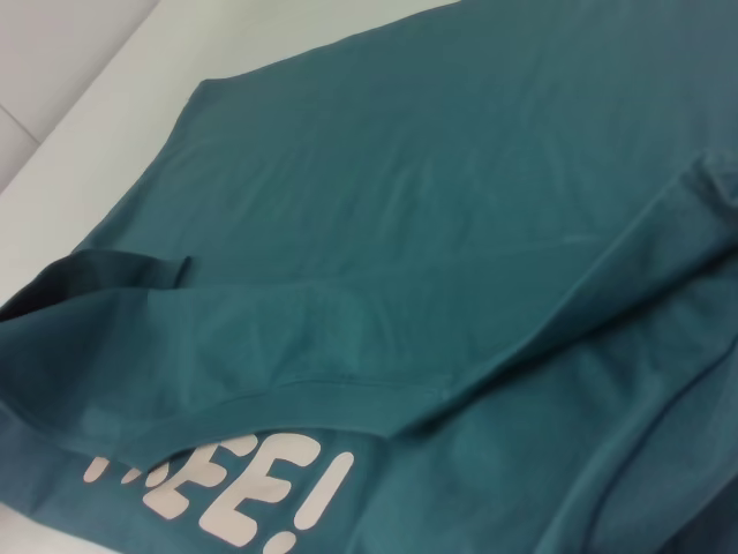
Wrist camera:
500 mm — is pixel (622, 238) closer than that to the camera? yes
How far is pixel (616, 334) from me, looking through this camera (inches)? I'd estimate 10.6 in.
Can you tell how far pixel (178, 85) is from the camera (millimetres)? That's 760 mm.
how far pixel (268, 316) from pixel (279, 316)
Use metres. They're about 0.009 m apart.
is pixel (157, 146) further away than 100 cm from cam no
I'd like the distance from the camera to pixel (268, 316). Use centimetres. It's roughly 39.4 cm from the lens.
